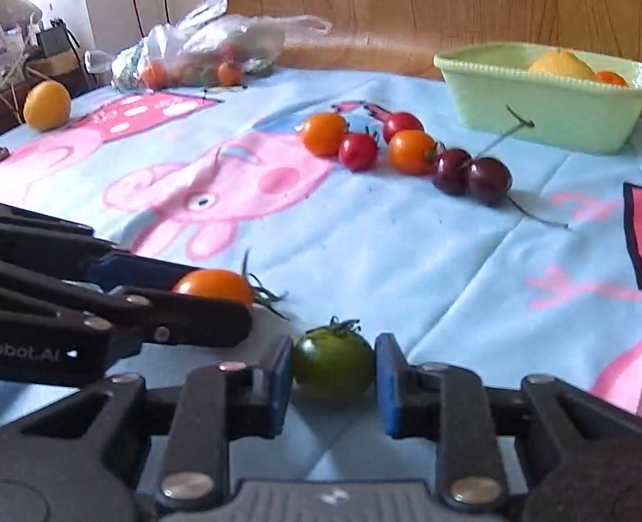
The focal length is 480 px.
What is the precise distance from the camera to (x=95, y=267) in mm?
186

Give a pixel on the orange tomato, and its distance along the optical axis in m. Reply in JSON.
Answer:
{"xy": [213, 285], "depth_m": 0.187}

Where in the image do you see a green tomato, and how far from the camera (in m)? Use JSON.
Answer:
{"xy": [332, 364], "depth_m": 0.138}

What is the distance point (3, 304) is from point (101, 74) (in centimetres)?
67.3

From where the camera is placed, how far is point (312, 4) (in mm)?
605

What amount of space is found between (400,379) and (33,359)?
3.64 inches

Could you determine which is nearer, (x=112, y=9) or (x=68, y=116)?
(x=68, y=116)

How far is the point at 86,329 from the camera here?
0.392 ft

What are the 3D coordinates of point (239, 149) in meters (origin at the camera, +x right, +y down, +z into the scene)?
(-0.061, -0.083, 0.357)

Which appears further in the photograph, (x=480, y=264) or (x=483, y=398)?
(x=480, y=264)

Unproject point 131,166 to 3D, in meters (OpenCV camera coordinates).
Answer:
(-0.156, -0.076, 0.374)

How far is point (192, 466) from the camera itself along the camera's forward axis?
0.06 m

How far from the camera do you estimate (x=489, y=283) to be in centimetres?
20.0

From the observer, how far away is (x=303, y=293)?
214 millimetres

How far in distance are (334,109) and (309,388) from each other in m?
0.33

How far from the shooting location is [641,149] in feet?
0.97

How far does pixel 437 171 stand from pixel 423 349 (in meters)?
0.13

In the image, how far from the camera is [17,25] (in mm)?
736

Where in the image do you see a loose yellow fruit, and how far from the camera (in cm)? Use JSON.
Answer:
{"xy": [47, 105], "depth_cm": 51.5}

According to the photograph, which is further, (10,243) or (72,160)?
(72,160)
